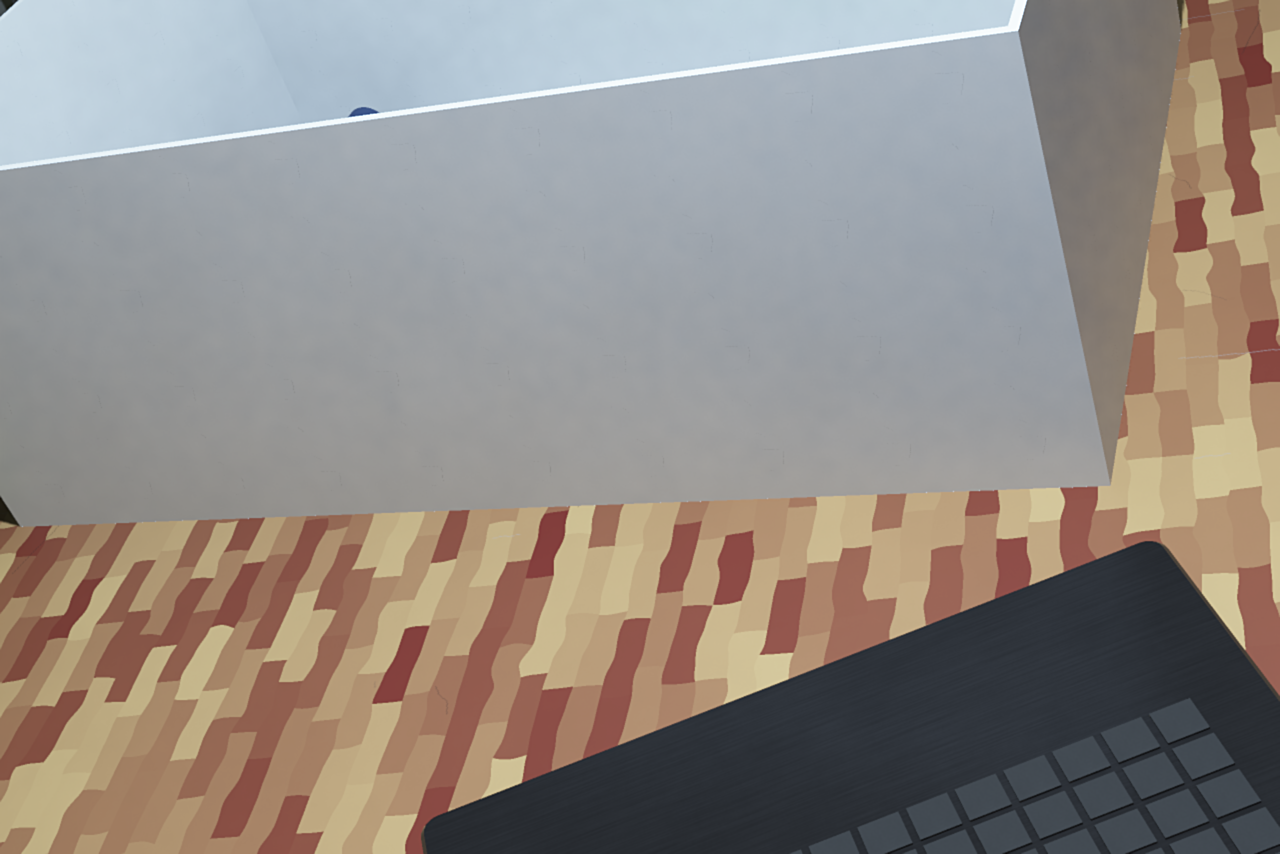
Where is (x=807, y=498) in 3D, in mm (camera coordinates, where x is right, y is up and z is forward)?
(77, -33, 859)

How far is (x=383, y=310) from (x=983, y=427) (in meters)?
0.276

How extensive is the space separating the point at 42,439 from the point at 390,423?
0.698 feet

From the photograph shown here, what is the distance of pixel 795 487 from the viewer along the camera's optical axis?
2.815ft

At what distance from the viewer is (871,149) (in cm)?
73.0

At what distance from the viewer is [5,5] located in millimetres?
2582

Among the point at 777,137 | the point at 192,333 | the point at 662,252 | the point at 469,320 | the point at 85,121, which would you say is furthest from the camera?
the point at 85,121

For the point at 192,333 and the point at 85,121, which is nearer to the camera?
the point at 192,333

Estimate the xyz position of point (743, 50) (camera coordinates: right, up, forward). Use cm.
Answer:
(6.5, 23.6, 117.8)

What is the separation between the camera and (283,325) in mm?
885

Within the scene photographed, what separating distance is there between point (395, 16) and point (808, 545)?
22.37 inches

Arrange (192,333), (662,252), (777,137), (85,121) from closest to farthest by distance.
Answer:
(777,137)
(662,252)
(192,333)
(85,121)

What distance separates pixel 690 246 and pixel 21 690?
1.348 ft

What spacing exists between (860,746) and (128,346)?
0.429 m

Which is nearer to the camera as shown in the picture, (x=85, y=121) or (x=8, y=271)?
(x=8, y=271)

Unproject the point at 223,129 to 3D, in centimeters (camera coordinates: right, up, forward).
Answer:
(-27.4, 19.5, 123.2)

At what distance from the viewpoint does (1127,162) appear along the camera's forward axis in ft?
2.918

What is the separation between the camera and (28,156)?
1.063 meters

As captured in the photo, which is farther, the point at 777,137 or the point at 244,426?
the point at 244,426

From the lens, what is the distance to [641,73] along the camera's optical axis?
1211mm

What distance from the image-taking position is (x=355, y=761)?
0.812 m

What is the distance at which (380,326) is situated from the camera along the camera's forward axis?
2.845 ft

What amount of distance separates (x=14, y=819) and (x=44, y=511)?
0.750ft
